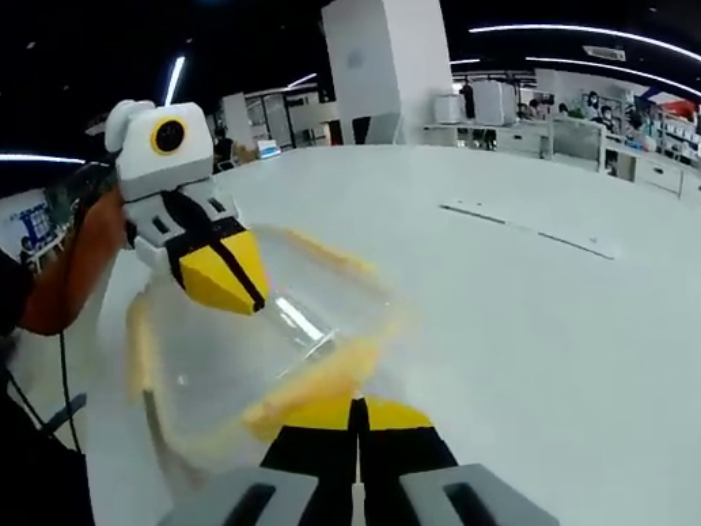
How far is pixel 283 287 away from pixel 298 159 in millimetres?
1159

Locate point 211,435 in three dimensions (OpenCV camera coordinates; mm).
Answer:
(-103, 125, 163)

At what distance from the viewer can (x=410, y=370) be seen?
7.77 inches

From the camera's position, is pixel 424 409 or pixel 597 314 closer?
pixel 424 409

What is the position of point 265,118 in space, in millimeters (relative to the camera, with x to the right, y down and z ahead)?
(-1953, -3307, 5767)

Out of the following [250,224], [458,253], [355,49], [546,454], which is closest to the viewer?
[546,454]

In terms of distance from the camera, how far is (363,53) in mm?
2670

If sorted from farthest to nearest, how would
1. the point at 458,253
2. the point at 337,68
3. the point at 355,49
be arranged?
1. the point at 337,68
2. the point at 355,49
3. the point at 458,253

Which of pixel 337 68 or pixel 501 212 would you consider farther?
pixel 337 68

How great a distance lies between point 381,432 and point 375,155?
3.565ft

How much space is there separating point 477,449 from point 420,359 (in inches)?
3.33

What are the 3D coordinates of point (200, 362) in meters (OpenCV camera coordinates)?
(-0.143, 0.092, 0.232)

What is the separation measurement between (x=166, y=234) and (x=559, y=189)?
2.256ft

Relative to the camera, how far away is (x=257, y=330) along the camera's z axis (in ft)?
0.861

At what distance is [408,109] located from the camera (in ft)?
8.930

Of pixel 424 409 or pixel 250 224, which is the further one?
pixel 250 224

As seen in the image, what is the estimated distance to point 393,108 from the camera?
9.025 feet

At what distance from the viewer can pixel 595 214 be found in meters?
0.373

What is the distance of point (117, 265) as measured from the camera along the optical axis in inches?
20.95

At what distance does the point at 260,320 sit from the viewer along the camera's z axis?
0.909 feet

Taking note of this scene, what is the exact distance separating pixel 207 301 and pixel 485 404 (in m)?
0.185

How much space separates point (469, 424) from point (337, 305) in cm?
17.0

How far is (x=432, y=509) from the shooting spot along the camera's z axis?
0.136 feet
